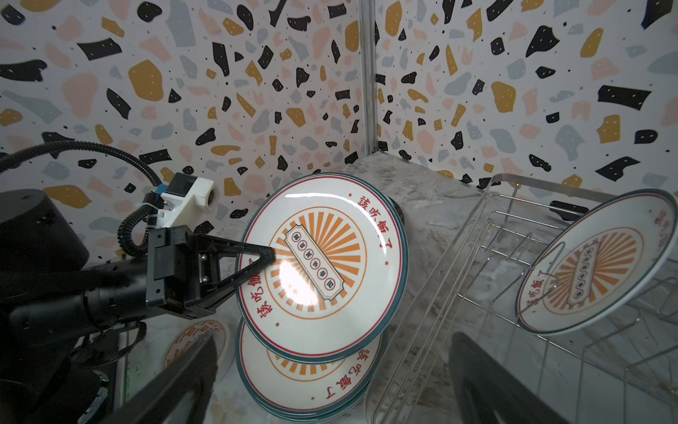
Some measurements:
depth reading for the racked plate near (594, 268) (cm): 25.4
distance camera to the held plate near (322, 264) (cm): 24.8
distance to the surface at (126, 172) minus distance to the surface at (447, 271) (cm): 9.7
